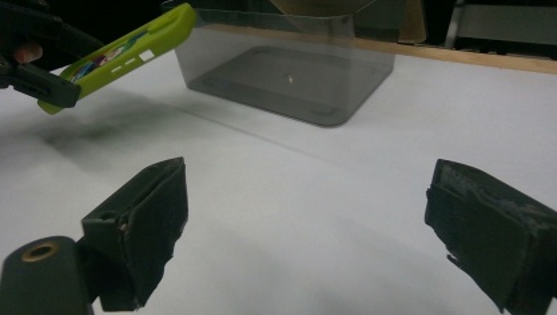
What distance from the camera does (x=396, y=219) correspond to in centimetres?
18.9

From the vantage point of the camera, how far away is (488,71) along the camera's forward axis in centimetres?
33.6

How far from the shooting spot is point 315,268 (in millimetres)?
168

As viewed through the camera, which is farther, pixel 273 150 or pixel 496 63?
pixel 496 63

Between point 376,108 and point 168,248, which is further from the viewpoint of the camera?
point 376,108

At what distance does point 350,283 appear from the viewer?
0.524 ft

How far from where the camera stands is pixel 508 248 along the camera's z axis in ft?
0.206

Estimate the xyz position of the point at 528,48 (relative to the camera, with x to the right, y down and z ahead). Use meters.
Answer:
(1.176, -0.513, 1.366)

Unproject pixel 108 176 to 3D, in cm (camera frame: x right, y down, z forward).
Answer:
(-14.7, 1.7, 25.0)

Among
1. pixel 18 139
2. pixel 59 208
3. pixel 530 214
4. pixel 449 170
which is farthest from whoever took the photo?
pixel 18 139

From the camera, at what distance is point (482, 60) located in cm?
40.3

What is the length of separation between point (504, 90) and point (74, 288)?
37.9 cm

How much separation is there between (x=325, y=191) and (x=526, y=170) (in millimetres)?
148

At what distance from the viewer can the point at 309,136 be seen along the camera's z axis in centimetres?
26.9

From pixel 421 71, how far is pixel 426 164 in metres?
0.177

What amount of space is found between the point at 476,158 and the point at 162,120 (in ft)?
0.983

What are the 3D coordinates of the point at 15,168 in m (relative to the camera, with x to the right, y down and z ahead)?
(-0.250, 0.011, 0.272)

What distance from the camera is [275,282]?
164mm

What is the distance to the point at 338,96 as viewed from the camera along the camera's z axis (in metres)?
0.255

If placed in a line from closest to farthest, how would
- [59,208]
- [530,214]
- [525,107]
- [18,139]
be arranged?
[530,214]
[59,208]
[525,107]
[18,139]

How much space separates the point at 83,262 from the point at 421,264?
165 millimetres

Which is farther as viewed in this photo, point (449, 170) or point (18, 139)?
point (18, 139)

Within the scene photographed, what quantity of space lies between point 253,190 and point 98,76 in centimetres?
15.7
